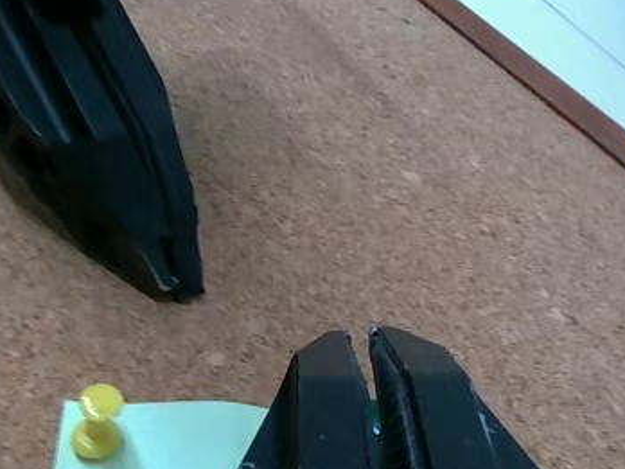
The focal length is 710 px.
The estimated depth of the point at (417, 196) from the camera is 0.192m.
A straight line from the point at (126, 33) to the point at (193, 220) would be 0.039m long.
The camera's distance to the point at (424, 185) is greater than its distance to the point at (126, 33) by 0.054m.
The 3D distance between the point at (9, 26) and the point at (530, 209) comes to 0.140m.
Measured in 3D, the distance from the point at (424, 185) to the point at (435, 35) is 0.098m.
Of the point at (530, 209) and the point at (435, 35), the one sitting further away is the point at (435, 35).
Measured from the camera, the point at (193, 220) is 0.142m away.
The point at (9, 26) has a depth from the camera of 0.132m.
